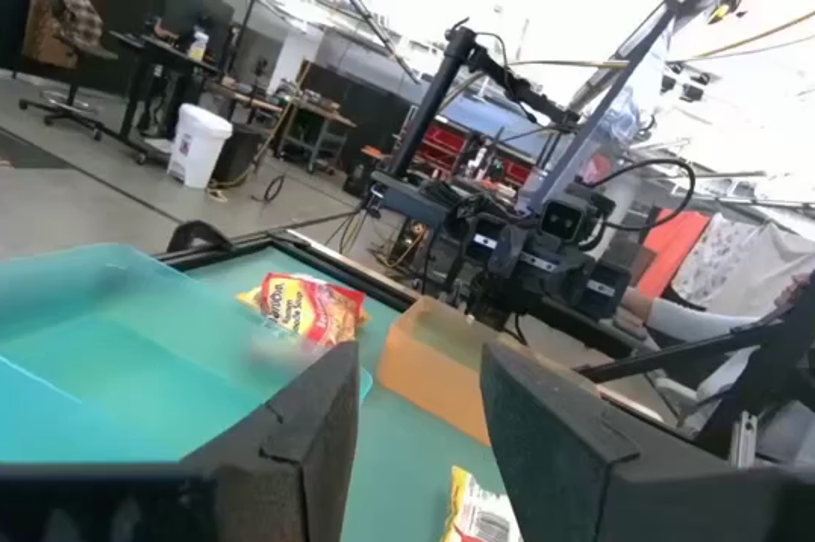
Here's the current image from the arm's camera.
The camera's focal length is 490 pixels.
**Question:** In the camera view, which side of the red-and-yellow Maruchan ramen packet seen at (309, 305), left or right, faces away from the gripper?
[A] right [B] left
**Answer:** B

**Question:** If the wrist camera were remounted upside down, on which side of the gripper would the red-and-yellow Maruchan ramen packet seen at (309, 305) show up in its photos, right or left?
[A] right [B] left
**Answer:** A

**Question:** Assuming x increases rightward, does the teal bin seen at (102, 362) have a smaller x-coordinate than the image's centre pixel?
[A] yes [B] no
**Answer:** A

